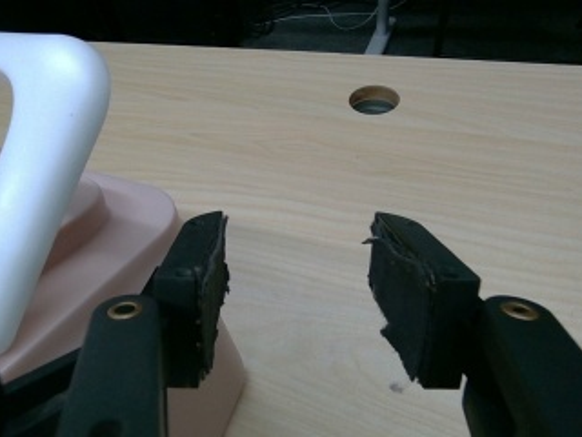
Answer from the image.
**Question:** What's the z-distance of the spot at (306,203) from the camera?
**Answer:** Maybe 330 millimeters.

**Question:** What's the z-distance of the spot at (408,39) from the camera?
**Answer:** Maybe 1626 millimeters.

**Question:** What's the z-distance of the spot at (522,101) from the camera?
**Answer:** Maybe 380 millimeters.

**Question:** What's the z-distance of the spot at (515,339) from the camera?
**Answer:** Maybe 61 millimeters.

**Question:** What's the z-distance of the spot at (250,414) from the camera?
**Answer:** Maybe 232 millimeters.

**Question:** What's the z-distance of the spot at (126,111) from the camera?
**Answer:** Maybe 440 millimeters.

